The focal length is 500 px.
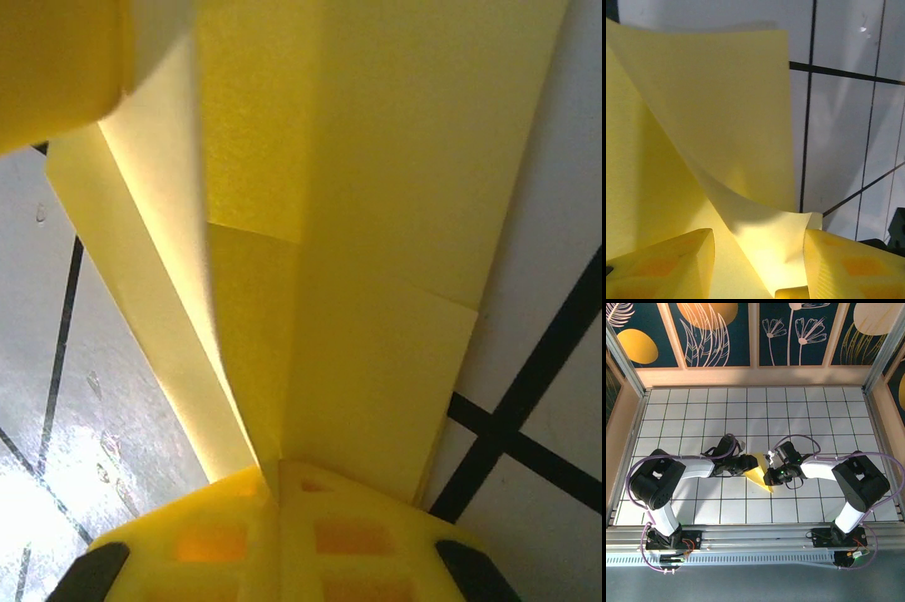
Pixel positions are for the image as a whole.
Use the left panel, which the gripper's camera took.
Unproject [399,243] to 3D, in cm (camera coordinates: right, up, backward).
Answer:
(1.4, 0.8, -7.5)

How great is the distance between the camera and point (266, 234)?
0.08m

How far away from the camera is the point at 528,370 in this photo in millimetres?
69

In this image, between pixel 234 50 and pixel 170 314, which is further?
pixel 170 314

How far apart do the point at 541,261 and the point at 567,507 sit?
0.03m

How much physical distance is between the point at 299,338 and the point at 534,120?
47mm

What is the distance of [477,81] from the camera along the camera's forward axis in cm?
6.6

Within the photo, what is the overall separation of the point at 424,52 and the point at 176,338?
2.81 inches

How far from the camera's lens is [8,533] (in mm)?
171

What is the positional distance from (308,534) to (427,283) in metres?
0.04

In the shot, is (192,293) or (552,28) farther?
(192,293)

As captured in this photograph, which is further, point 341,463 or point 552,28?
point 341,463

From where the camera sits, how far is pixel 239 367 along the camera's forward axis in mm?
93

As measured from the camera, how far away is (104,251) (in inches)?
4.45

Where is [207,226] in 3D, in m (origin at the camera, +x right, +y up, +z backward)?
(-0.017, 0.013, -0.089)

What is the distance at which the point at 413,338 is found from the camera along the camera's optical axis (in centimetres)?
7.6

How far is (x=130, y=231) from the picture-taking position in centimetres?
10.8

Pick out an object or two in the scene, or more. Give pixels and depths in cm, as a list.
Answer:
- paper (368,251): 7.7 cm
